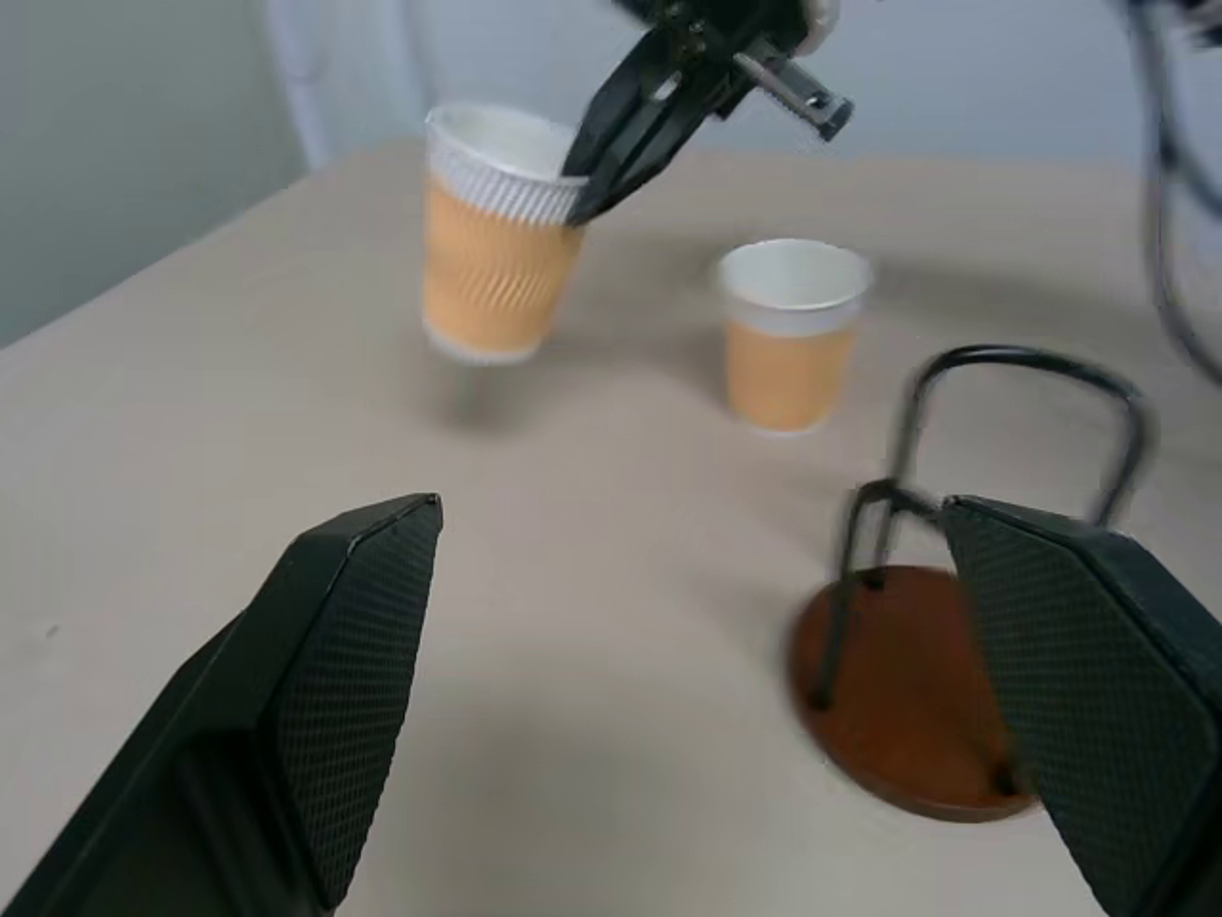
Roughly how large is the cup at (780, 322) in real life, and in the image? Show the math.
Physical size ≈ 9.5 cm
Edge pixels: (751, 424), (804, 240)
Size in the image = √((804 − 751)² + (424 − 240)²) = 191 px
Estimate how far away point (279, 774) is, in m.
0.06
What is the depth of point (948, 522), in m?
0.10
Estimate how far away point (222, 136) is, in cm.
84.7
